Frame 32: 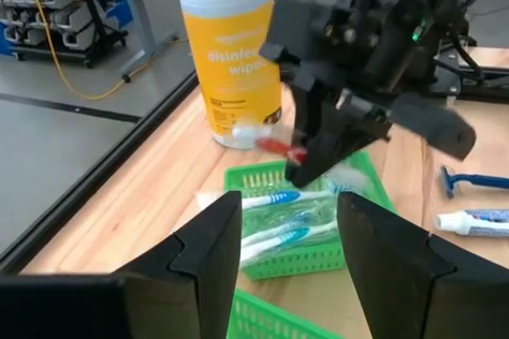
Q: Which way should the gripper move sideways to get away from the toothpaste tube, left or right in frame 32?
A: left
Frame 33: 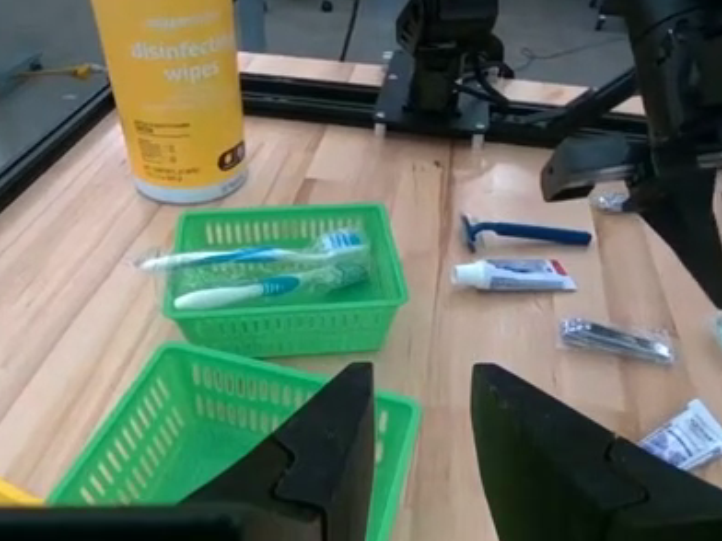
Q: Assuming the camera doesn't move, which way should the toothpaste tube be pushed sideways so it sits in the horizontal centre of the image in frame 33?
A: left
